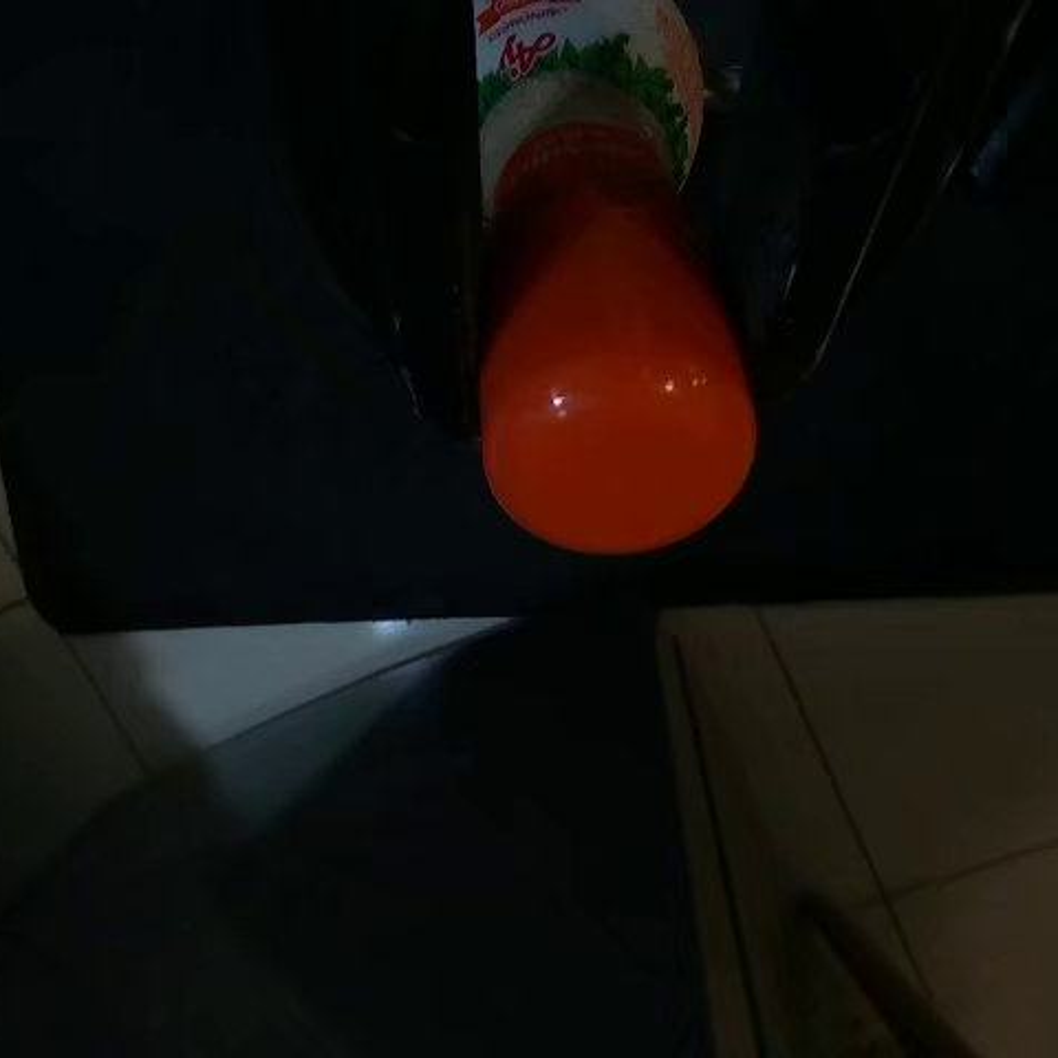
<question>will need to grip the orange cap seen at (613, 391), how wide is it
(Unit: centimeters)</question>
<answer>2</answer>
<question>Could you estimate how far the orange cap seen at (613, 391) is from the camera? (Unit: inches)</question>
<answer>3</answer>
